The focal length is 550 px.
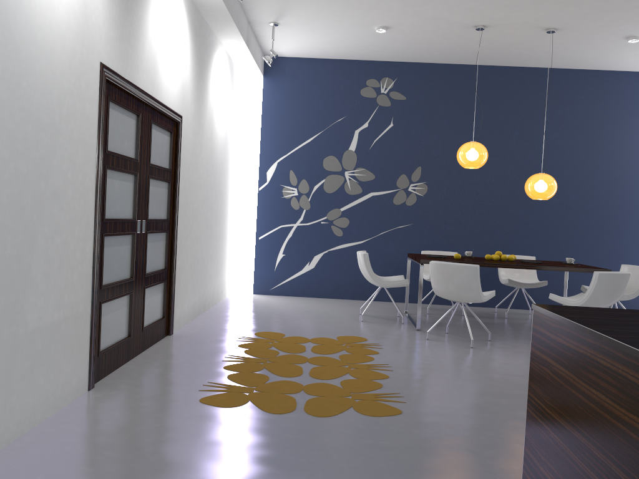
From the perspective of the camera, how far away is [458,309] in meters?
7.81

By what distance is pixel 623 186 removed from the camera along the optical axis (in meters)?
7.95

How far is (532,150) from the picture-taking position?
798cm

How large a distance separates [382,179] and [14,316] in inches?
238

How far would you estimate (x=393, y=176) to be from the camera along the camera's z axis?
8.06m

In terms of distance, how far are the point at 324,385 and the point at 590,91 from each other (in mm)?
6418

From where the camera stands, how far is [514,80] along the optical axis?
7.96 meters

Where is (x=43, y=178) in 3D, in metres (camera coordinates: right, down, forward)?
(-1.42, -0.31, 2.85)

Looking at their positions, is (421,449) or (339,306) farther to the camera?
(339,306)

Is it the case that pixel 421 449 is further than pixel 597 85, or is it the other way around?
pixel 597 85

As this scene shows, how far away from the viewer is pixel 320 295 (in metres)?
8.16

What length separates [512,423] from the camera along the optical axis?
331 centimetres

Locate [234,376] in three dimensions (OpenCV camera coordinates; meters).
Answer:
(-0.61, 0.98, 3.97)

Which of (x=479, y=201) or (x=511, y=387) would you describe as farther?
(x=479, y=201)

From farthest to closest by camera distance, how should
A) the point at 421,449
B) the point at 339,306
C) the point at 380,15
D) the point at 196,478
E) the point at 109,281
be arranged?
the point at 339,306
the point at 380,15
the point at 109,281
the point at 421,449
the point at 196,478

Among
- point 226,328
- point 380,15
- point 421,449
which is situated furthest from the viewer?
point 380,15

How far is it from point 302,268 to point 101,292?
4.65 metres

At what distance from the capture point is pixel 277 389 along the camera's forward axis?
3.71 metres

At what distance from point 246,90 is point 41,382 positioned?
6260 mm

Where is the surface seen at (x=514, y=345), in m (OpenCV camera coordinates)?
(1.95, 1.06, 5.52)

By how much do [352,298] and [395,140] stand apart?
240cm

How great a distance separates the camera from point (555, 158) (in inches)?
314

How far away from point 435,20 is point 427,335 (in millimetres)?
3569
